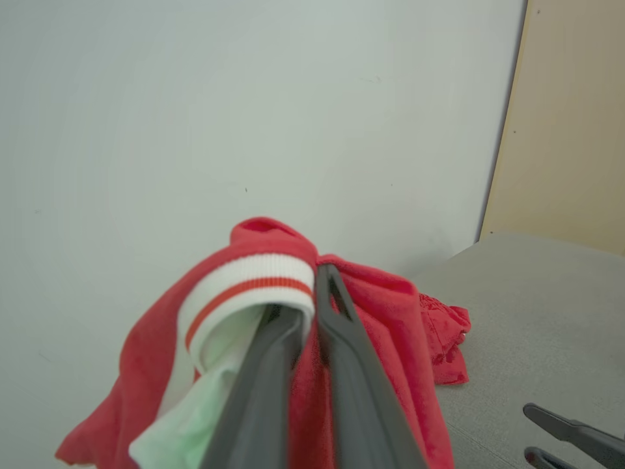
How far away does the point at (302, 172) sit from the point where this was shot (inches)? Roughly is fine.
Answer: 31 inches
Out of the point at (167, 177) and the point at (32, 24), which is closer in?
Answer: The point at (32, 24)
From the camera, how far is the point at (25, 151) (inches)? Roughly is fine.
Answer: 17 inches
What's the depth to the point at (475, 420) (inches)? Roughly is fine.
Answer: 18 inches
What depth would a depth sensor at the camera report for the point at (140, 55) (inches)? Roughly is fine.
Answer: 20 inches
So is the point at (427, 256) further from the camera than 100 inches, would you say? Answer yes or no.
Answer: No
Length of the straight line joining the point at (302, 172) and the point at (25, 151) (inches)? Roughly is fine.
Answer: 21 inches
